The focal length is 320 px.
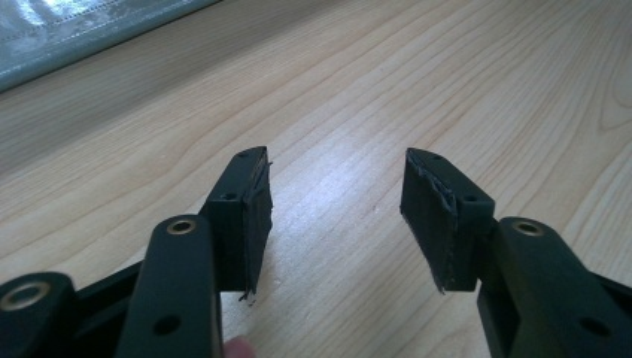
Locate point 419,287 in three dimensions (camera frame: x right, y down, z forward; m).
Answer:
(0.039, 0.041, 0.122)

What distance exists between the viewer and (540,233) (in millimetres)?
68

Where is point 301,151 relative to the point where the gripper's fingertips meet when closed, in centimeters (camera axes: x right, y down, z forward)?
(-1.1, -0.8, 3.9)

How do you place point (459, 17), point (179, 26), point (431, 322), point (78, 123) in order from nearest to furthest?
1. point (431, 322)
2. point (78, 123)
3. point (179, 26)
4. point (459, 17)

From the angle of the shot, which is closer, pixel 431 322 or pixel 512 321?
pixel 512 321

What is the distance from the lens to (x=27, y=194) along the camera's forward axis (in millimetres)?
124

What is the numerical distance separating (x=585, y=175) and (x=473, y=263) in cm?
12.3

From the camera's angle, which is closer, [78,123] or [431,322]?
[431,322]

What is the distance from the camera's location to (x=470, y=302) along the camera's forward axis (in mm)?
121

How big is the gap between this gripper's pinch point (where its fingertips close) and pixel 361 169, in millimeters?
40

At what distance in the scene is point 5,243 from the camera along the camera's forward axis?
11.4 cm

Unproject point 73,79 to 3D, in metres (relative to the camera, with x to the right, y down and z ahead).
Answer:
(-0.116, -0.047, 0.153)

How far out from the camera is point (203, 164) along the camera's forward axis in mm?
138

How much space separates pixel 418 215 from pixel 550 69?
0.167 meters

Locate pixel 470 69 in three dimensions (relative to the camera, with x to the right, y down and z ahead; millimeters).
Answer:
(89, -63, 186)

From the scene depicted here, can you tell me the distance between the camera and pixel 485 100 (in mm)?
175

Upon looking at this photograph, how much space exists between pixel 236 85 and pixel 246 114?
19mm

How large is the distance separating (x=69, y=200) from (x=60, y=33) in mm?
95

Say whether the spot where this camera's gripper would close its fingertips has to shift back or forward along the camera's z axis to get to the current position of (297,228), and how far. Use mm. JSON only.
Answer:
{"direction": "forward", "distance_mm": 21}

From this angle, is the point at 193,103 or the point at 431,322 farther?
the point at 193,103

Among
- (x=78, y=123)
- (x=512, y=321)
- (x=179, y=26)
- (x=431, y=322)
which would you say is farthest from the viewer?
(x=179, y=26)

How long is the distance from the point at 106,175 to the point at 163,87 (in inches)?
2.01

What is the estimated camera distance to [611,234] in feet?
0.463

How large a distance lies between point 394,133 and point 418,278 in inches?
2.70

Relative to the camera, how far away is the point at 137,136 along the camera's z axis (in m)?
0.141

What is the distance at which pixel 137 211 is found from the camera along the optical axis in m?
0.125

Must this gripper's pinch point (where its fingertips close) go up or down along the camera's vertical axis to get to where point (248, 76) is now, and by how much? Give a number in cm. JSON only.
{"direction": "up", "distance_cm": 4.8}
